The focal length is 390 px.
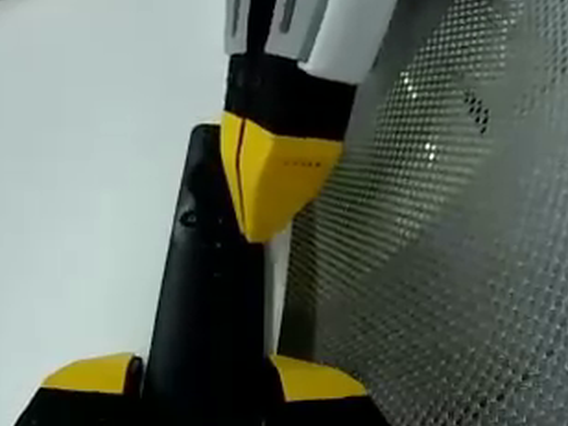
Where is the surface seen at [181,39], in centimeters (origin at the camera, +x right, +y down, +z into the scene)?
(-8.6, -15.0, 30.6)

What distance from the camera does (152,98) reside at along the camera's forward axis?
0.24 metres

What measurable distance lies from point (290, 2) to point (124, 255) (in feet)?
0.40

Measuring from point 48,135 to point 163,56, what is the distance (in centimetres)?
12.2

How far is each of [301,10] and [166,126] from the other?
0.500 ft

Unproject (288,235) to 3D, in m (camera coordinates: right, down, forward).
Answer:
(0.002, 0.010, 0.175)

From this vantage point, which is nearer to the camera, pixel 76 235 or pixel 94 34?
pixel 76 235

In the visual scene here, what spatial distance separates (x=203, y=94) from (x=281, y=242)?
0.13 m

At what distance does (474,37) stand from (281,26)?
91mm

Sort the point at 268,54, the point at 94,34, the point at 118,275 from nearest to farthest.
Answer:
the point at 268,54 < the point at 118,275 < the point at 94,34

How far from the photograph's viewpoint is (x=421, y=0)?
0.16 m

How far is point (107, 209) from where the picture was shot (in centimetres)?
17.4

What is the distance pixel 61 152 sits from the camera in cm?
19.5

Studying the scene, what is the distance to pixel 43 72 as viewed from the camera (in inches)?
9.89

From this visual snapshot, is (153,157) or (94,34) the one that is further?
(94,34)

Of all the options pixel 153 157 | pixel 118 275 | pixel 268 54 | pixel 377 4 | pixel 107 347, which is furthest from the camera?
pixel 153 157

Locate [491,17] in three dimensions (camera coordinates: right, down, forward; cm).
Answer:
(8.8, -7.3, 12.7)

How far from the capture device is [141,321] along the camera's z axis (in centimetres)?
14.0

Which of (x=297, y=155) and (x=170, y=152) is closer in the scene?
(x=297, y=155)

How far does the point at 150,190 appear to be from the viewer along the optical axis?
0.609ft

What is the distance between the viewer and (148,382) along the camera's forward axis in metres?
0.10

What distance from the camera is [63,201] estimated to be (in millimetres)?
172

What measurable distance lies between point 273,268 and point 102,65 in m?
0.22
